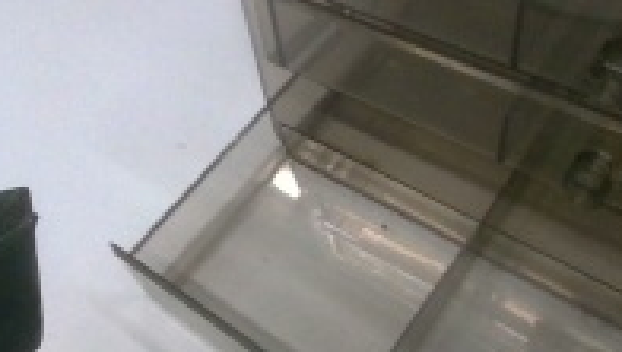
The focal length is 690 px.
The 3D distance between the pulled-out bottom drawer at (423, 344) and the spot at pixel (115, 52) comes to 17.8 cm.
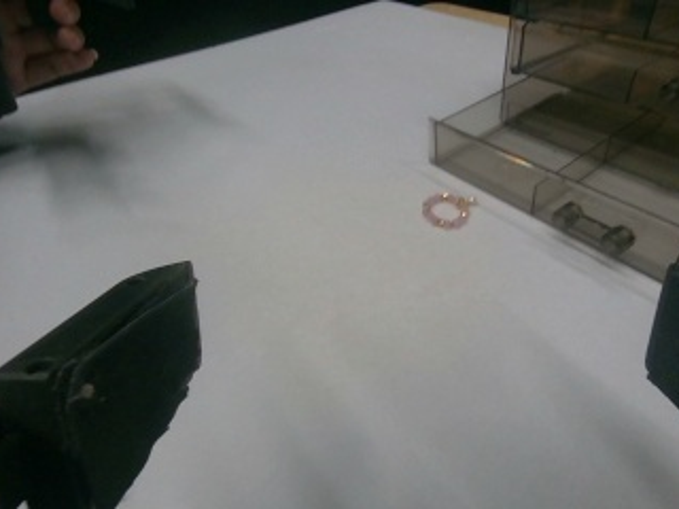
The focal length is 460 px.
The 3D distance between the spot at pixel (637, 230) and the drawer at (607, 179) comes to 7.6 cm.
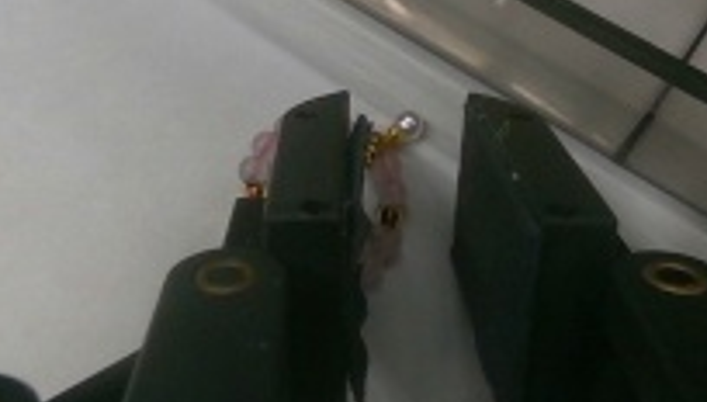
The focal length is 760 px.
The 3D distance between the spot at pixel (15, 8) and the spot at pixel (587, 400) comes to 11.3 cm.
